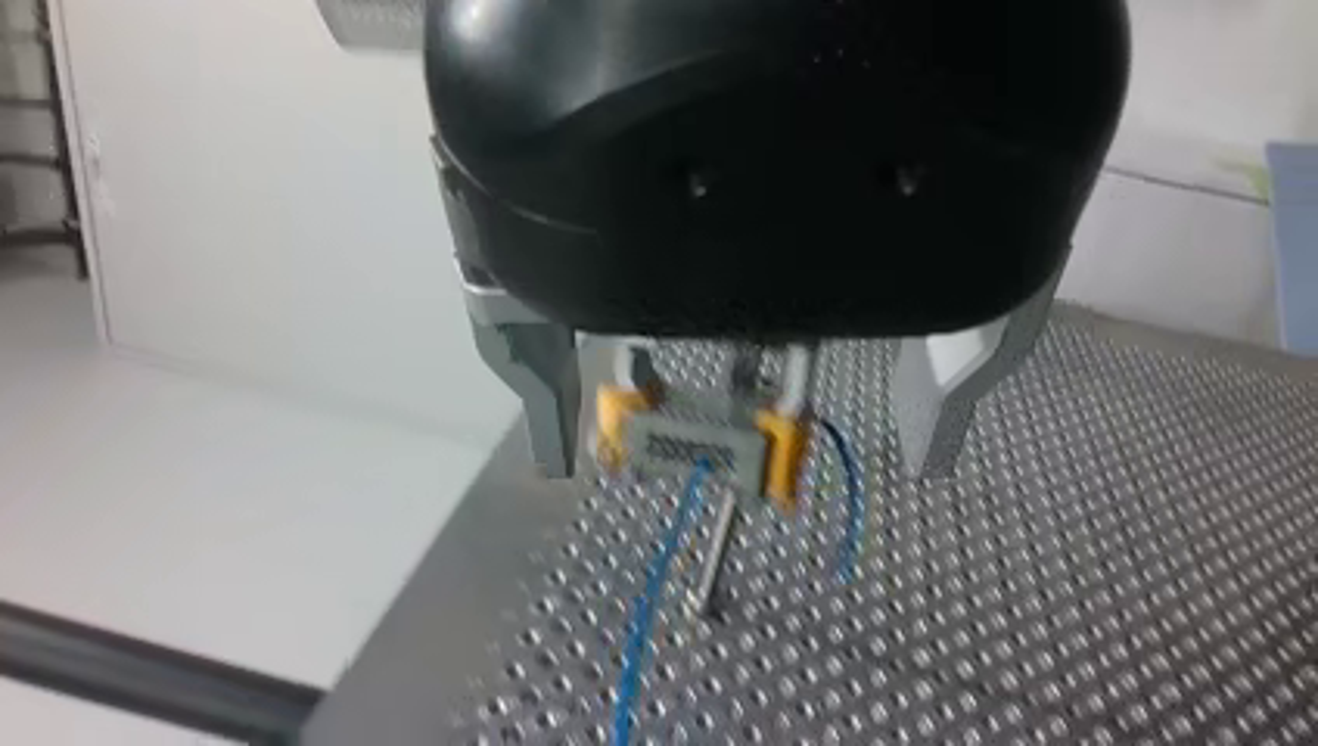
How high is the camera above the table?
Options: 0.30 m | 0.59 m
0.30 m
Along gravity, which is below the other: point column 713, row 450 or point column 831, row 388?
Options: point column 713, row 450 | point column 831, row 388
point column 831, row 388
